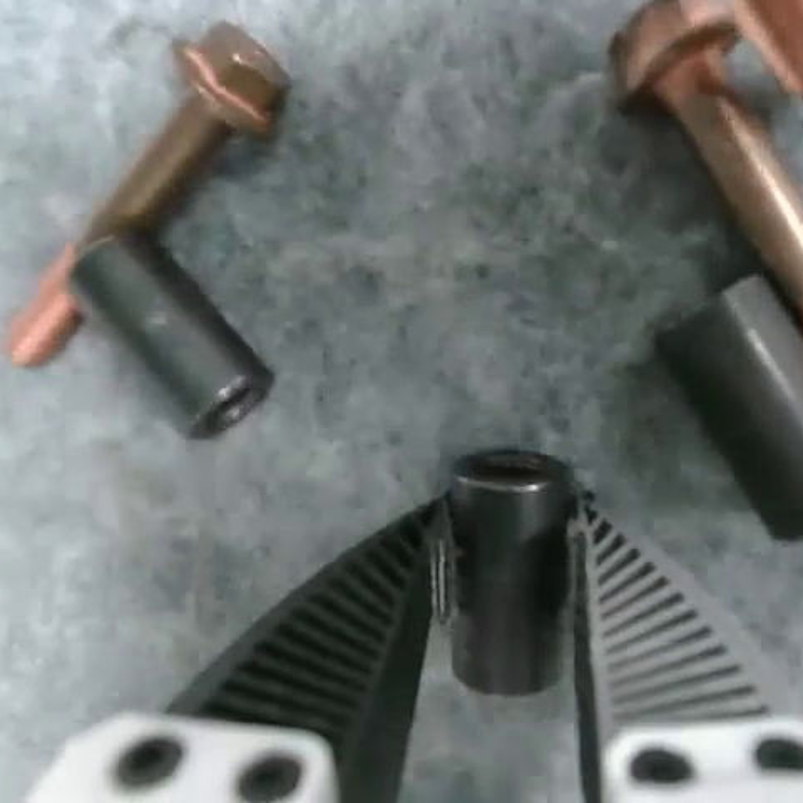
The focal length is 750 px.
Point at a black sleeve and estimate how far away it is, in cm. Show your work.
Location: (507, 609)
Edges: (511, 449), (511, 695)
Apparent size = 695 - 449 = 246 px
True size ≈ 3.8 cm
Distance = focal length · true size / apparent size = 750 · 3.8 / 246 = 11.6 cm
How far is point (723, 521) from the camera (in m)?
0.122
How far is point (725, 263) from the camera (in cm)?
11.8
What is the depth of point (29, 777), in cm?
16.0
